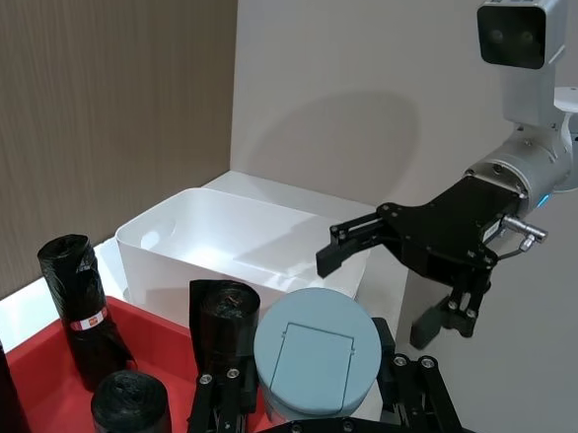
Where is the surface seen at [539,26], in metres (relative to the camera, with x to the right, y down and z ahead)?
(0.141, -0.107, 0.212)

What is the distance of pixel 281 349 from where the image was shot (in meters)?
0.156

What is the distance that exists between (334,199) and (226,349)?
67.3 centimetres

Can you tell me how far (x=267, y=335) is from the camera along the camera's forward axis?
0.520ft

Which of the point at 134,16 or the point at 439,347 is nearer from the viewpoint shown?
the point at 134,16

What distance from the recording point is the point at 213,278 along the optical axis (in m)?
0.427

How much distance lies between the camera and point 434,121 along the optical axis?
32.16 inches

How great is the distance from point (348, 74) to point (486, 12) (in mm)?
633

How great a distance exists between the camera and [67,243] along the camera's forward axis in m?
0.354

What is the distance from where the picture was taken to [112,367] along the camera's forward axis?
0.397m

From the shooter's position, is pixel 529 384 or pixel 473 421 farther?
pixel 473 421

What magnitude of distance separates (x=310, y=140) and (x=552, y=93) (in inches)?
26.66

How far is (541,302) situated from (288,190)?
65.9 cm

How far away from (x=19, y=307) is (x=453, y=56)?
0.846 m

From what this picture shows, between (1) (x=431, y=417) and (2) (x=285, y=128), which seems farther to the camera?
(2) (x=285, y=128)

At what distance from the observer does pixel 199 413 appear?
0.145 meters

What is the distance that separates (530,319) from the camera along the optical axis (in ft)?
3.053

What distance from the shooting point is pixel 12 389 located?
0.314m

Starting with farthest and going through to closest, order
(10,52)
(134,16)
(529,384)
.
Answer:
(529,384) → (134,16) → (10,52)

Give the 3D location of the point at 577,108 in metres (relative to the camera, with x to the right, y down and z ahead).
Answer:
(0.239, -0.090, 0.312)

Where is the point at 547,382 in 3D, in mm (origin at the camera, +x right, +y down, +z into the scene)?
(664, 425, 978)

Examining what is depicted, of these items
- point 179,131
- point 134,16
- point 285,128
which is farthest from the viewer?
point 285,128

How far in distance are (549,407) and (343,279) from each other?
83.7 cm
